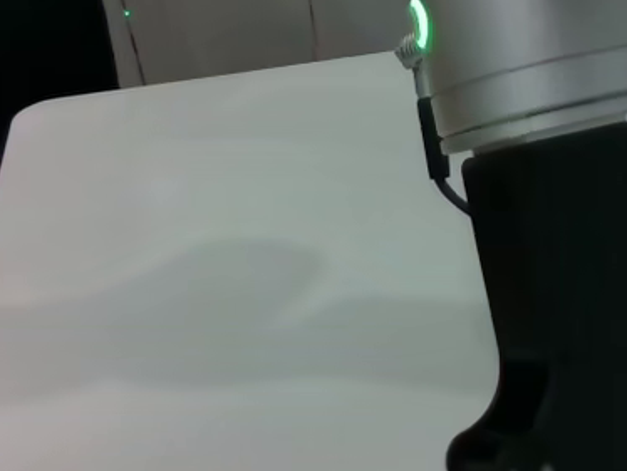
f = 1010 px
How far away from the viewer does the surface at x=560, y=265 sit?
0.252 metres.
How far into the scene is the surface at x=611, y=113, counting from the camera?
0.255 metres.
Which sits further from the lens, the surface at x=108, y=225 or the surface at x=334, y=20?
The surface at x=334, y=20.
What distance separates the surface at x=416, y=429 from the camera?
0.419 metres.
What distance separates the surface at x=560, y=265 from the surface at x=334, y=20?
1.571 metres.
Distance from camera to the surface at x=606, y=274: does it exceed 0.1 metres?
Yep.
What depth would a depth sensor at the camera report for the surface at x=614, y=81?
0.255 metres.
